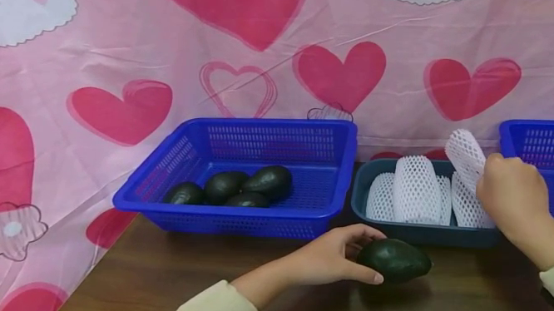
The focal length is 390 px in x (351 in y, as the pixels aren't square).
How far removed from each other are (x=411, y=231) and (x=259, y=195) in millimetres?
256

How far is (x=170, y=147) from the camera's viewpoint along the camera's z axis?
0.730 metres

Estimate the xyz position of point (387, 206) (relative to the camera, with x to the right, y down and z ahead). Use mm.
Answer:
(171, 88, 586)

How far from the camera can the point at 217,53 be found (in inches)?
27.62

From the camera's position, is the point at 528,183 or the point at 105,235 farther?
the point at 105,235

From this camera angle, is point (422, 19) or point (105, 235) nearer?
point (422, 19)

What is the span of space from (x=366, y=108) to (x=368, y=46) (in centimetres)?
13.1

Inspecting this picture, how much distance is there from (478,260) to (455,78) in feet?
1.037

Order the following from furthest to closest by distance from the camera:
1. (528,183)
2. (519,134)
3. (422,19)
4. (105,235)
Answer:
1. (105,235)
2. (519,134)
3. (422,19)
4. (528,183)

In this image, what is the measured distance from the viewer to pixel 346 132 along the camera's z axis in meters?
0.678

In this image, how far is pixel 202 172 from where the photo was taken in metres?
0.807

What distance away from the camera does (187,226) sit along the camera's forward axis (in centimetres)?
64.5

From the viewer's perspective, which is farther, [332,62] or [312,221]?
[332,62]

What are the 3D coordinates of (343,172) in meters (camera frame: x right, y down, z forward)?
(0.103, 0.030, 0.587)

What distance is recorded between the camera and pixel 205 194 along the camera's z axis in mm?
676

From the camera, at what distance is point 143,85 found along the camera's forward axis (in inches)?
27.00

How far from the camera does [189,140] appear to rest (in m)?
0.784

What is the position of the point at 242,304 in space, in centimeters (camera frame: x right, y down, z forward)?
(-3.3, 16.8, 41.4)

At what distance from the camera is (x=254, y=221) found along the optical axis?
1.962 feet

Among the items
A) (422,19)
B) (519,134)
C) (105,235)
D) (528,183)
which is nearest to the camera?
(528,183)

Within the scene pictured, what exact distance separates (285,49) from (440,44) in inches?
9.89

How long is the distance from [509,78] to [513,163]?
0.237 meters

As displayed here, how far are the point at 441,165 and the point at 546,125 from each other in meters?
0.192
